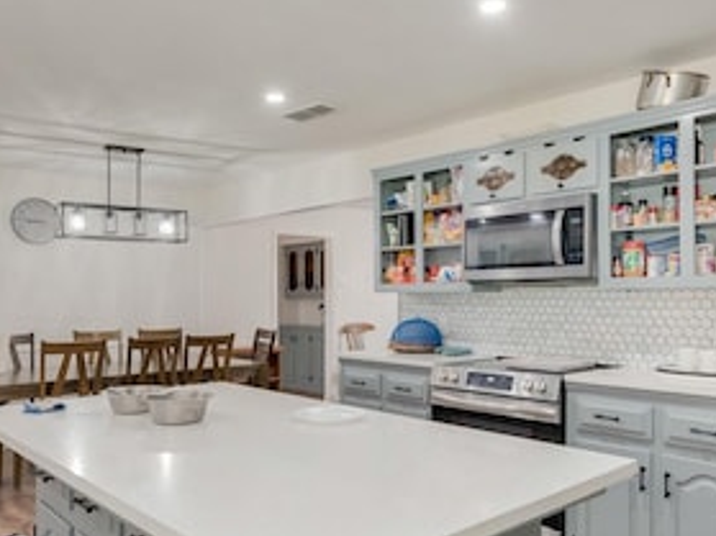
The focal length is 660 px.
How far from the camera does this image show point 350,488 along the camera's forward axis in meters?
1.31

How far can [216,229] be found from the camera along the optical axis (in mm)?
7199

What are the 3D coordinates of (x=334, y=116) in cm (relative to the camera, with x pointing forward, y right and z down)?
(427, -17, -96)

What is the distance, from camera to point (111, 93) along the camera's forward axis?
3.71 meters

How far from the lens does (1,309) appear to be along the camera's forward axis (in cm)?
571

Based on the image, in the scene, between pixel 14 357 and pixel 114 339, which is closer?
pixel 14 357

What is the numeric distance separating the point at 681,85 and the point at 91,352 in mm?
3784

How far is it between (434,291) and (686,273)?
4.94 ft

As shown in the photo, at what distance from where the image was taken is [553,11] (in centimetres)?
274

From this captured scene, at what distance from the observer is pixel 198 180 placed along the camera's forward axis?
659 cm

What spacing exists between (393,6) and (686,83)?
146cm

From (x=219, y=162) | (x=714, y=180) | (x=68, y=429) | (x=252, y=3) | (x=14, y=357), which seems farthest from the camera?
(x=219, y=162)

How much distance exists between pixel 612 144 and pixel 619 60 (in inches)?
15.8

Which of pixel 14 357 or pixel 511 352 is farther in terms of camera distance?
pixel 14 357

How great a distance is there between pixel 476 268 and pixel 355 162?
1769 mm

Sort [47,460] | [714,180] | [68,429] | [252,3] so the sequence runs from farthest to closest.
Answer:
[714,180] > [252,3] > [68,429] > [47,460]

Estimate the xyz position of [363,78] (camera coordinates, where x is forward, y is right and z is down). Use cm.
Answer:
(354, 1, -99)

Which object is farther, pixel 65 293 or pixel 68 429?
pixel 65 293

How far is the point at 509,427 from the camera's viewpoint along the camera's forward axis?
10.7 feet

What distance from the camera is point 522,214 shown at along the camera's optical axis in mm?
3664

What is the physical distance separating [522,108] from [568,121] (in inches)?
13.9

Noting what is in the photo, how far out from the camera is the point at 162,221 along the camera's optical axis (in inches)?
188

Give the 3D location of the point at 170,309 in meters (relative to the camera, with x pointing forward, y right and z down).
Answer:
(6.83, -1.98, 0.44)
